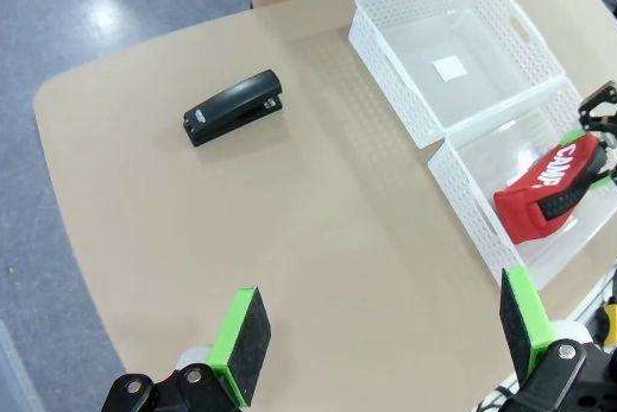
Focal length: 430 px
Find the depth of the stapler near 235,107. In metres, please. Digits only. 0.462
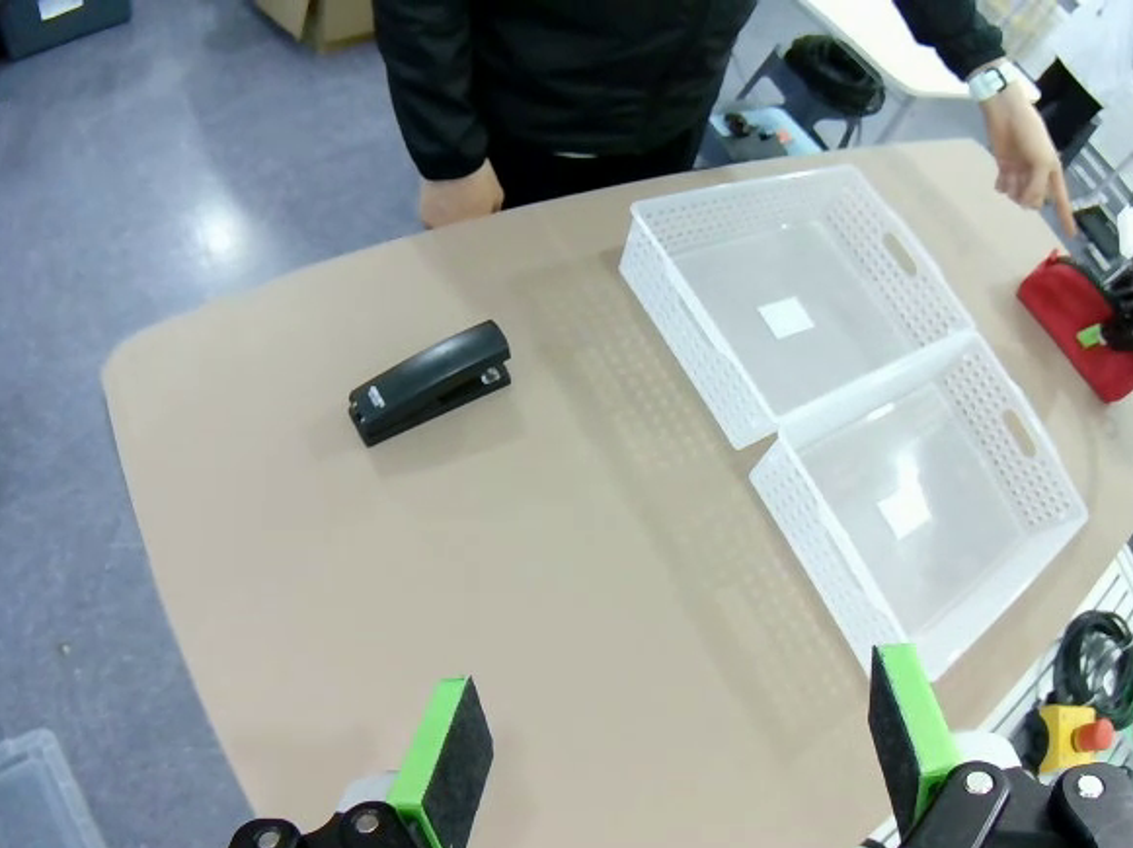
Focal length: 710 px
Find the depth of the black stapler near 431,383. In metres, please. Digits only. 0.460
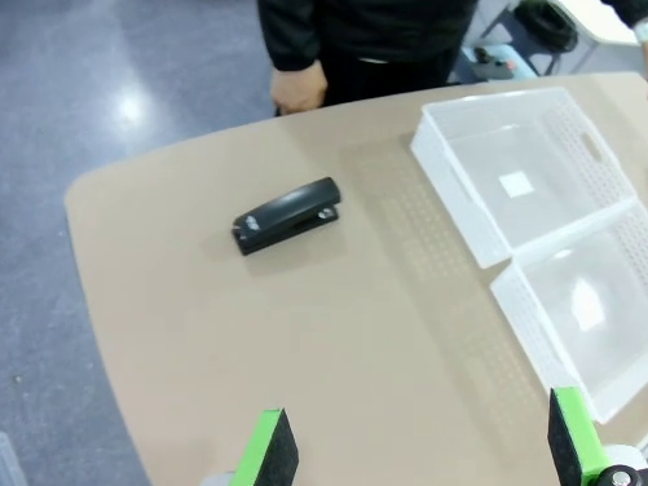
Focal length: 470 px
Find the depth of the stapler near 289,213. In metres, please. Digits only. 0.468
